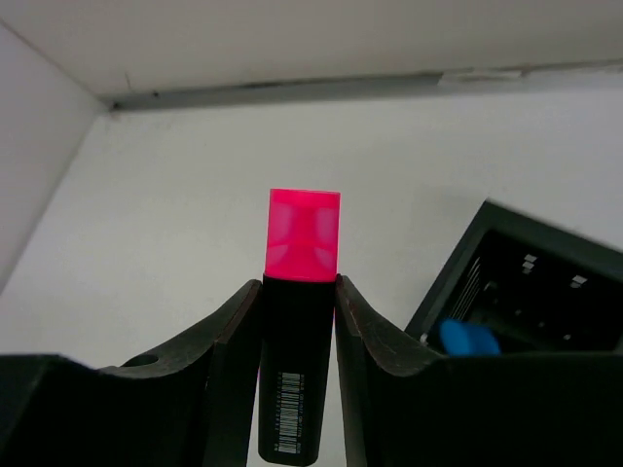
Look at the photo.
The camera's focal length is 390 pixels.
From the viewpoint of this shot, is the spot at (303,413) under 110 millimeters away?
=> nope
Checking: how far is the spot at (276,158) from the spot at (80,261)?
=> approx. 323 millimeters
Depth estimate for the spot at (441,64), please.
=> approx. 434 millimeters
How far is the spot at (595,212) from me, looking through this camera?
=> approx. 315 millimeters
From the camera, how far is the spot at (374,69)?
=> approx. 468 millimeters
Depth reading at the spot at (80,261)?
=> approx. 543 millimeters
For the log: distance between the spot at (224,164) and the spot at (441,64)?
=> approx. 292 millimeters
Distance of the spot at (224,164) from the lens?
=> approx. 510 millimeters
